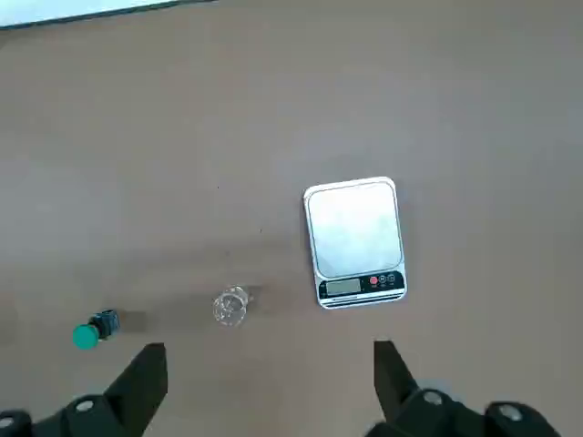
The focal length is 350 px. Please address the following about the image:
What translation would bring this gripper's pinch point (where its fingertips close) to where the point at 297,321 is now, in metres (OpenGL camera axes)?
(0.017, -0.119, -0.445)

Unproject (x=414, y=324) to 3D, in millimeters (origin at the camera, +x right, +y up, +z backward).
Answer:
(208, -178, -598)

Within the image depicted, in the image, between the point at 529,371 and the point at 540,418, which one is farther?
the point at 529,371

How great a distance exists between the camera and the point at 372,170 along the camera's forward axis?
22.91 inches

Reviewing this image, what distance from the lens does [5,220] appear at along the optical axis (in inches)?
23.44

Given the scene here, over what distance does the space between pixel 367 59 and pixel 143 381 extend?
57.9 cm

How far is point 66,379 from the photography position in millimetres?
613

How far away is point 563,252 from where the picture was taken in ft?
1.922

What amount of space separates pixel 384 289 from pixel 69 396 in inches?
22.79

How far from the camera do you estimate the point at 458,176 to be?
0.581 meters

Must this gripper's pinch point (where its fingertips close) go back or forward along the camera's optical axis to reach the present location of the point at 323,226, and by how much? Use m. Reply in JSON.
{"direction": "forward", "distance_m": 0.407}

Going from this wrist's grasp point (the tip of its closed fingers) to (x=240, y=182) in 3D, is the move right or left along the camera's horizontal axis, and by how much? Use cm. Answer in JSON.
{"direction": "left", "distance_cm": 7.9}

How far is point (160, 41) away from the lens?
573 millimetres

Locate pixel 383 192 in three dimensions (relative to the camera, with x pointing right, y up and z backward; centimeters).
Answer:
(14.3, 4.3, -55.3)

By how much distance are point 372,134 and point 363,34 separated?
16.2cm

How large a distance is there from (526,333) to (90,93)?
83.8 centimetres

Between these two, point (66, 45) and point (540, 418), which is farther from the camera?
point (66, 45)

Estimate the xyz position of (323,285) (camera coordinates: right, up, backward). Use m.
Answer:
(0.051, -0.107, -0.579)

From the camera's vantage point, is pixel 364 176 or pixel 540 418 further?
pixel 364 176

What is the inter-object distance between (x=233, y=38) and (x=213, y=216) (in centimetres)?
29.2

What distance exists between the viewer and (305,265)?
23.38 inches

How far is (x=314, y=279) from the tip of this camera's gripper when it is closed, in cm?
44.4

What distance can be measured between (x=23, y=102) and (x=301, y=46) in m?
0.472

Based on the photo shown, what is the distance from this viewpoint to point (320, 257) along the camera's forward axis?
567mm

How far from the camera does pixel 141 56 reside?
0.575 m
